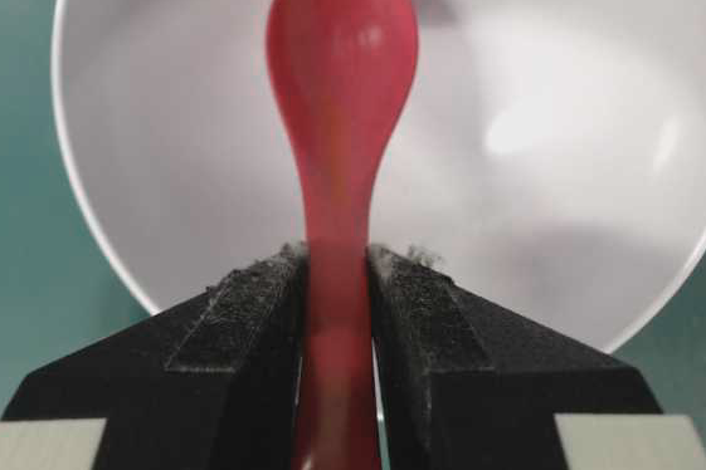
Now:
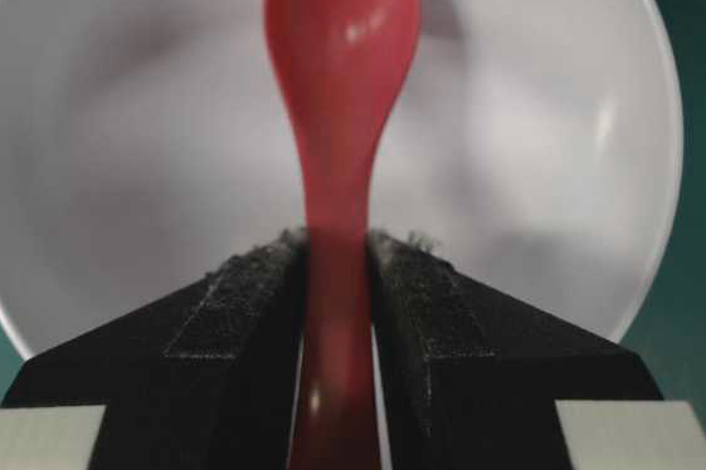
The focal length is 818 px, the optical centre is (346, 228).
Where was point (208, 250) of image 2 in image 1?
hidden
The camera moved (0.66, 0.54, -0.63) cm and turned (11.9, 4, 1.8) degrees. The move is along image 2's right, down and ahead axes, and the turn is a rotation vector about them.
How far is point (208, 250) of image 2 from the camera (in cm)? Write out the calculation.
In image 1: hidden, so can't triangulate
Estimated depth ≈ 23.3 cm
